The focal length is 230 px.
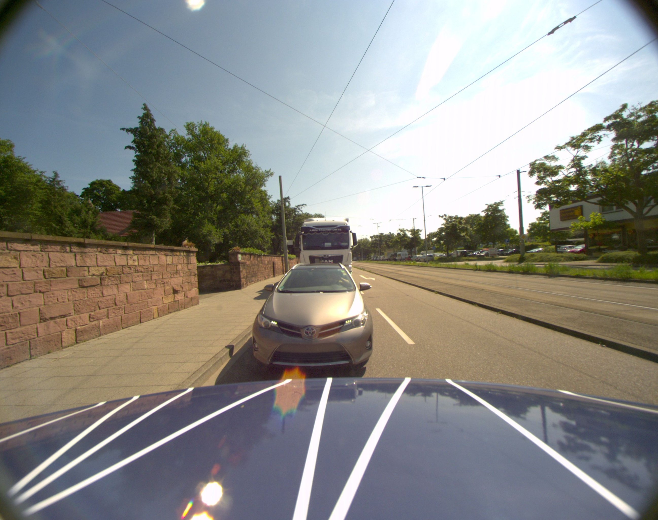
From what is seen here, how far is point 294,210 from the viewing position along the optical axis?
3816 cm

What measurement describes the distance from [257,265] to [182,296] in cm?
876

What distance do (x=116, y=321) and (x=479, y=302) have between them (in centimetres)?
989

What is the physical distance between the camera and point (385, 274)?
21146mm

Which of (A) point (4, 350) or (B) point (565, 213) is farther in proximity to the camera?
(B) point (565, 213)

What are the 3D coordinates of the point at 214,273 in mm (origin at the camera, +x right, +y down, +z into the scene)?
(-6367, 730, 12872)

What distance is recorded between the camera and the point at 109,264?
493cm

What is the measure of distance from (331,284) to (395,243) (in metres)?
63.5

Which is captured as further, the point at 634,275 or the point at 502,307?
the point at 634,275

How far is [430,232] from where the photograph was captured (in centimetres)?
4624

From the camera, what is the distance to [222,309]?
7.91 meters

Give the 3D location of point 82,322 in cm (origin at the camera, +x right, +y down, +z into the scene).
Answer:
(-462, 118, 434)

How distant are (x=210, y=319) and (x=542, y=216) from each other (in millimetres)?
65839

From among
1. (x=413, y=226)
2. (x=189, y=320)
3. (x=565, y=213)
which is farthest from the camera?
(x=413, y=226)

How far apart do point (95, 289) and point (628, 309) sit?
1225 centimetres

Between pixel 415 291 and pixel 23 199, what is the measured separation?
128 ft

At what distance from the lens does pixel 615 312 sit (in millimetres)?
5576

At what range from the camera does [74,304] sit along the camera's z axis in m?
4.23

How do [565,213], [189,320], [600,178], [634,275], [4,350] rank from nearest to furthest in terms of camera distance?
1. [4,350]
2. [189,320]
3. [634,275]
4. [600,178]
5. [565,213]

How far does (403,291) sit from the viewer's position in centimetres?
1139

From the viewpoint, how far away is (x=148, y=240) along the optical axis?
13.7 meters

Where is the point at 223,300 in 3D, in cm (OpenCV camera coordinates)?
(-457, 177, 1002)
